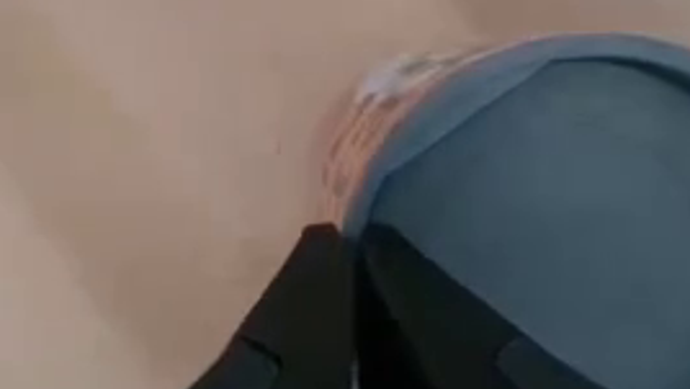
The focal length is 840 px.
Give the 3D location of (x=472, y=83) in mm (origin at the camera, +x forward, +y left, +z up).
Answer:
(111, -17, 15)

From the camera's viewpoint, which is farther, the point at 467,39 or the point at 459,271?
the point at 467,39

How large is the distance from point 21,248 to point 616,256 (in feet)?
0.668

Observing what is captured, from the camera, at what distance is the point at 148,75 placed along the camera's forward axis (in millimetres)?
248

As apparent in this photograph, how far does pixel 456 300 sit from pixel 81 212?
0.659 feet

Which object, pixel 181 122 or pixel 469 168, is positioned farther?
pixel 181 122

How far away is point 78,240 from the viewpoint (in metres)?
0.260

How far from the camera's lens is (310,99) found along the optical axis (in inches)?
9.46

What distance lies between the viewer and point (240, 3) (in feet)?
0.787

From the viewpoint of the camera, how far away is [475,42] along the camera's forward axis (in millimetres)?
230

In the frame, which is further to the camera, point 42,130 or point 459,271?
point 42,130

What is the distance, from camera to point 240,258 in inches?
9.90

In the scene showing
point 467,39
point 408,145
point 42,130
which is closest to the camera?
point 408,145

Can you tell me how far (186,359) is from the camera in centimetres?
25.9

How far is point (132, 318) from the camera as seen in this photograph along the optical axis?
0.856ft

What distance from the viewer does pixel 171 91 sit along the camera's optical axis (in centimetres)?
24.7

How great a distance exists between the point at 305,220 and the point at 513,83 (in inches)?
5.45

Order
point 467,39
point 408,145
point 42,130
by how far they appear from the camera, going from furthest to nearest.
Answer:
point 42,130, point 467,39, point 408,145

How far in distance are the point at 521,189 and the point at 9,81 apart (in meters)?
0.195

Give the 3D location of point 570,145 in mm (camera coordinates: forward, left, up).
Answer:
(117, -31, 7)

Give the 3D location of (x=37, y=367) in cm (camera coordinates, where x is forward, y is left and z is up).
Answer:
(27.0, 10.1, -5.6)

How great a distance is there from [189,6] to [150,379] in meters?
0.117

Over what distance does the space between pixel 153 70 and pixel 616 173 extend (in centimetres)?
16.5
